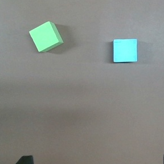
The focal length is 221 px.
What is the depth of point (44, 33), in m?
0.57
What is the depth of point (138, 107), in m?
0.65
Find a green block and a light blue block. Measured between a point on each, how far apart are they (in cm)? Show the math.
Green block: pixel (46, 36), depth ≈ 57.5 cm
Light blue block: pixel (125, 50), depth ≈ 57.9 cm
Difference in the image plane ≈ 21.0 cm
Depth difference = 57.9 - 57.5 = 0.4 cm
Total distance = √(difference in the image plane² + depth difference²) = √(21.0² + 0.4²) = 21.0 cm
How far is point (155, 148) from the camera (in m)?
0.66
